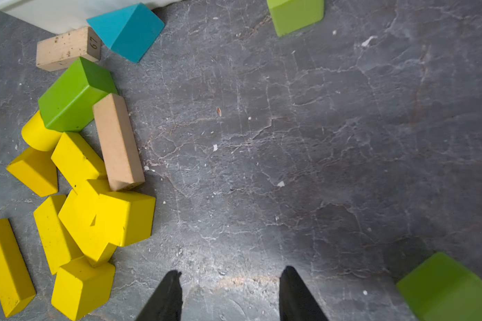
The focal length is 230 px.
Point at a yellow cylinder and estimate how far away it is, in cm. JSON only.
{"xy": [40, 137], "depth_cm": 20.9}
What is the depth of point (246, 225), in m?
0.160
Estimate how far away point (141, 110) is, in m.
0.200
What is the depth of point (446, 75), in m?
0.124
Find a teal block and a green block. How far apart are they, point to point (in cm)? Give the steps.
Teal block: pixel (128, 28), depth ≈ 17.5 cm
Green block: pixel (84, 84), depth ≈ 18.5 cm
Difference across the image ≈ 5.3 cm
Depth difference = 18.5 − 17.5 = 1.0 cm
Total distance = √(difference across the image² + depth difference²) = √(5.3² + 1.0²) = 5.4 cm
